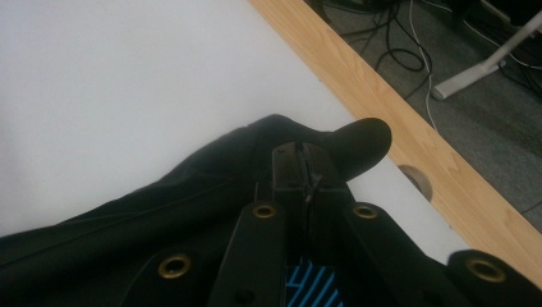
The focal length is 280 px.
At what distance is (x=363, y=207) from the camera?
0.075 meters

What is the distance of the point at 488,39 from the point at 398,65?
0.659m

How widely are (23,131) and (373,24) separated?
154.9 centimetres

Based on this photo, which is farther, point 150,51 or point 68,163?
point 150,51

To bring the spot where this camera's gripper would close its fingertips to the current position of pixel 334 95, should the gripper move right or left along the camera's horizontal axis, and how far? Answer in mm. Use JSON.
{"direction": "right", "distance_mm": 70}

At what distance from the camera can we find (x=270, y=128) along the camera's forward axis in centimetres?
27.0

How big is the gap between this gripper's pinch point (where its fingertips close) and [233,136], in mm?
159

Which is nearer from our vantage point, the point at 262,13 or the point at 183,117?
the point at 183,117

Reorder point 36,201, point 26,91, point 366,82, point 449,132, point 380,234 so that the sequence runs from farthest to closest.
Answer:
point 449,132 > point 366,82 > point 26,91 > point 36,201 > point 380,234

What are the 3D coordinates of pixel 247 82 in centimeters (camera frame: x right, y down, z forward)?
(-2.5, -7.7, 30.3)

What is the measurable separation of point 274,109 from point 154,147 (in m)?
0.123

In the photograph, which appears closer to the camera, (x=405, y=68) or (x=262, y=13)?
(x=262, y=13)

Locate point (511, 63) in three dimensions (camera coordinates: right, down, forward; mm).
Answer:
(1271, -473, 1454)

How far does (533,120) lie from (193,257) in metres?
1.763

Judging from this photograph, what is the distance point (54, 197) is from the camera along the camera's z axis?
220 mm

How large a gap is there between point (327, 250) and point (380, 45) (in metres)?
1.501

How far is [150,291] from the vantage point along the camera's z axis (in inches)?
2.08

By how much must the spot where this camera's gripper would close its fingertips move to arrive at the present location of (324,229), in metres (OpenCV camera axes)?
(0.007, 0.016, -0.031)

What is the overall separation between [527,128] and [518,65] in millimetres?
417

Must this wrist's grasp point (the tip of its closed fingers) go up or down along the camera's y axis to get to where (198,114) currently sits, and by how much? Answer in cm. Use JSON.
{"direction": "up", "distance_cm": 4.5}

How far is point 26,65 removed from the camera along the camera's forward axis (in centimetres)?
27.3

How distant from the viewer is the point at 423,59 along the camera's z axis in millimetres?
1365

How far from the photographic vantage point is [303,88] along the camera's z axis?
31.1cm

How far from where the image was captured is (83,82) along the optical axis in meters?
0.273

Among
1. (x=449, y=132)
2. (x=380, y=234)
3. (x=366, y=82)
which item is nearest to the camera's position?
(x=380, y=234)

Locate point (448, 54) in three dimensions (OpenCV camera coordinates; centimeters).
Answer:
(90.7, -50.4, 140.9)

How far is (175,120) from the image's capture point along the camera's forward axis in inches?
10.54
